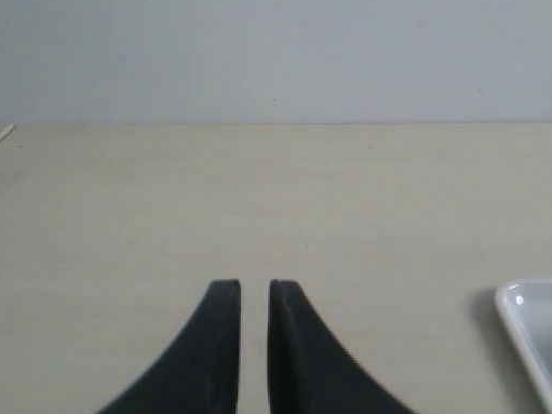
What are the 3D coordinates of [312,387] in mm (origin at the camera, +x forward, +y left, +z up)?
(77, -5, -25)

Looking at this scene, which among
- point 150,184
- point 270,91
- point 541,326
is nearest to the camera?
point 541,326

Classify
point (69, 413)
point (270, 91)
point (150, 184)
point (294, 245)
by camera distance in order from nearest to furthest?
point (69, 413) → point (294, 245) → point (150, 184) → point (270, 91)

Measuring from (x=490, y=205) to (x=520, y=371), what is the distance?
0.639ft

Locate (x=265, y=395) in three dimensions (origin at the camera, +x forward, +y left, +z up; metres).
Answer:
(0.342, 0.007, -0.117)

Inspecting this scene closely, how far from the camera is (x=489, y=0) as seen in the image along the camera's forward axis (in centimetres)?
58.7

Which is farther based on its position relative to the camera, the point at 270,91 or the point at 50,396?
the point at 270,91

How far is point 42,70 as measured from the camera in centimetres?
65.6

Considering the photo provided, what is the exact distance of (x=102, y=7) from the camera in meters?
0.605

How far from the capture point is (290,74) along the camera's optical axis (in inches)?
25.38

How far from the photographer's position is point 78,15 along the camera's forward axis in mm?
612

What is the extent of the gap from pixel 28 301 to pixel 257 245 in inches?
7.44

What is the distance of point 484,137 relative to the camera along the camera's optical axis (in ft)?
2.079

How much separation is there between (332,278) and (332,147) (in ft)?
0.766

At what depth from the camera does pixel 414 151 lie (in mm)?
610

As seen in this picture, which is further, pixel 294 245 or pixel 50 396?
pixel 294 245

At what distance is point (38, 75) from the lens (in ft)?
2.165

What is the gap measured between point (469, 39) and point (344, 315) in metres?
0.387

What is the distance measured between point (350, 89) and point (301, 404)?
2.010 feet

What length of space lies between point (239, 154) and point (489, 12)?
12.62 inches

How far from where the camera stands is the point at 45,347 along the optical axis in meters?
0.377

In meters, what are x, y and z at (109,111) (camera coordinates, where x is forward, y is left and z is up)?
(0.687, 0.219, 0.125)
